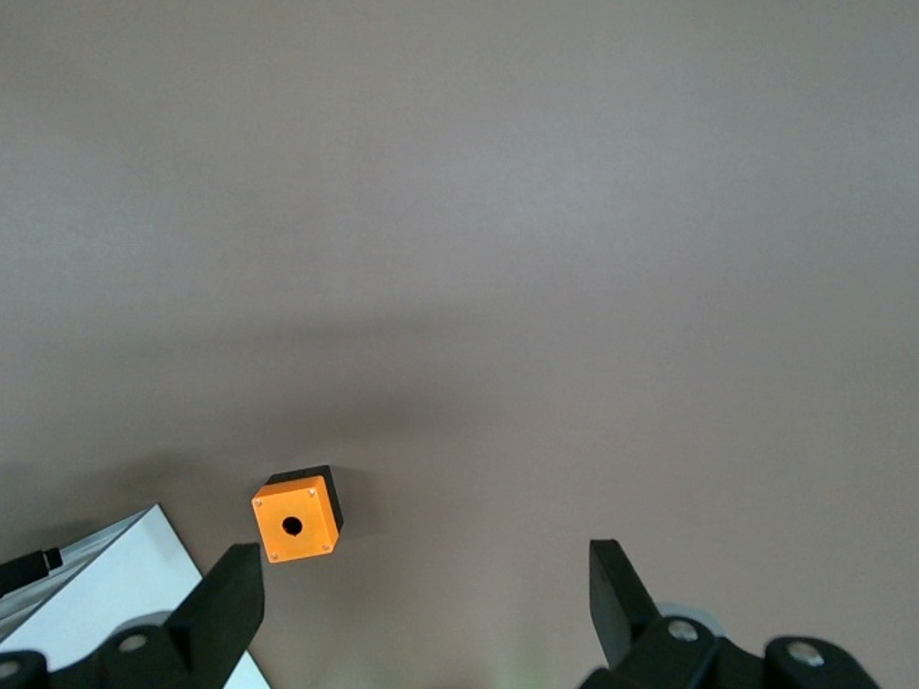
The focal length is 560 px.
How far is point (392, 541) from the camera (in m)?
0.676
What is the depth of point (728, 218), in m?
0.597
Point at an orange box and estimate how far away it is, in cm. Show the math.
Location: (297, 510)
Edge pixels: (290, 473), (306, 556)
Size in pixels = √((306 - 290)² + (556 - 473)²) = 85 px
True size ≈ 9.5 cm
Distance from the camera = focal length · true size / size in pixels = 560 · 9.5 / 85 = 62.6 cm
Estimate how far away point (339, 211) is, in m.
0.598
